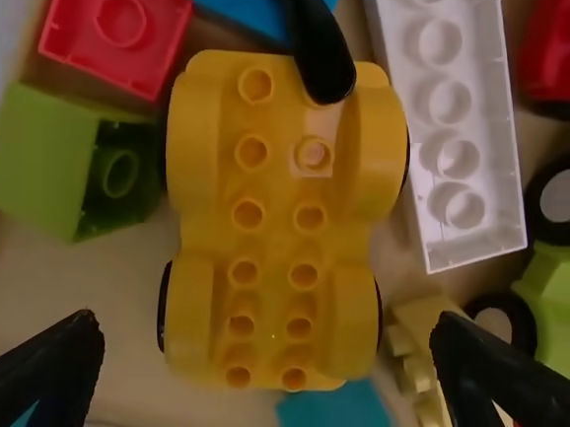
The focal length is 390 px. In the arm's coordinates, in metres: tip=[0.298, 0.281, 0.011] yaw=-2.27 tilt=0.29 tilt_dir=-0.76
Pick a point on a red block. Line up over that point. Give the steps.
Red block: at (121, 19)
Spot straight below the gripper: (263, 308)
Error right in the image ≈ -0.036 m
Error up in the image ≈ 0.079 m
Image right, in the arm's axes = (cos(yaw), sin(yaw)) = (cos(-2.27), sin(-2.27)) = (-0.644, -0.765)
Image up, in the arm's axes = (-sin(yaw), cos(yaw)) = (0.765, -0.644)
Move = error right · image right + error up · image up = -0.036 · (-0.644, -0.765) + 0.079 · (0.765, -0.644) = (0.084, -0.023) m
Target = tip + move = (0.298, 0.281) + (0.084, -0.023) = (0.382, 0.258) m
Distance to move = √(0.084² + (-0.023)²) = 0.087 m
Lined up before the move (within 0.02 m)? 0.087 ≥ 0.02, so no
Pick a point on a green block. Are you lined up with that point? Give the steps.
Green block: at (46, 160)
Spot straight below the gripper: (263, 308)
Error right in the image ≈ -0.052 m
Error up in the image ≈ 0.044 m
Image right, in the arm's axes = (cos(yaw), sin(yaw)) = (cos(-2.27), sin(-2.27)) = (-0.644, -0.765)
Image up, in the arm's axes = (-sin(yaw), cos(yaw)) = (0.765, -0.644)
Move = error right · image right + error up · image up = -0.052 · (-0.644, -0.765) + 0.044 · (0.765, -0.644) = (0.067, 0.011) m
Target = tip + move = (0.298, 0.281) + (0.067, 0.011) = (0.365, 0.292) m
Distance to move = √(0.067² + 0.011²) = 0.068 m
Lined up (within 0.02 m)? 0.068 ≥ 0.02, so no
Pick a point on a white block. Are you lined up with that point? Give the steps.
White block: at (447, 102)
Spot straight below the gripper: (263, 308)
Error right in the image ≈ 0.053 m
Error up in the image ≈ 0.058 m
Image right, in the arm's axes = (cos(yaw), sin(yaw)) = (cos(-2.27), sin(-2.27)) = (-0.644, -0.765)
Image up, in the arm's axes = (-sin(yaw), cos(yaw)) = (0.765, -0.644)
Move = error right · image right + error up · image up = 0.053 · (-0.644, -0.765) + 0.058 · (0.765, -0.644) = (0.010, -0.078) m
Target = tip + move = (0.298, 0.281) + (0.010, -0.078) = (0.308, 0.203) m
Distance to move = √(0.010² + (-0.078)²) = 0.079 m
Lined up (within 0.02 m)? 0.079 ≥ 0.02, so no
